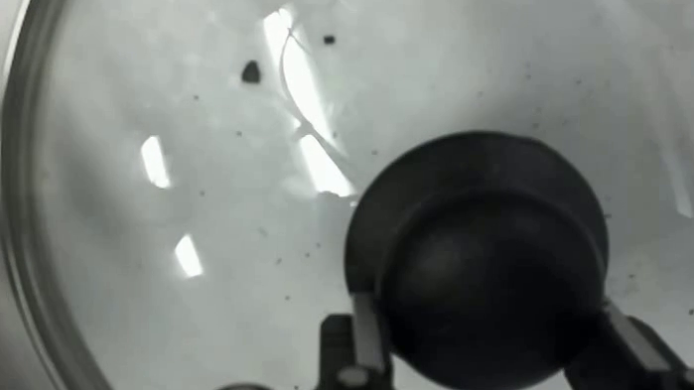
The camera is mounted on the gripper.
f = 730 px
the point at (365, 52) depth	19.3 cm
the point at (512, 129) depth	19.5 cm
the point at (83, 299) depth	21.7 cm
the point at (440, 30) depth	19.0 cm
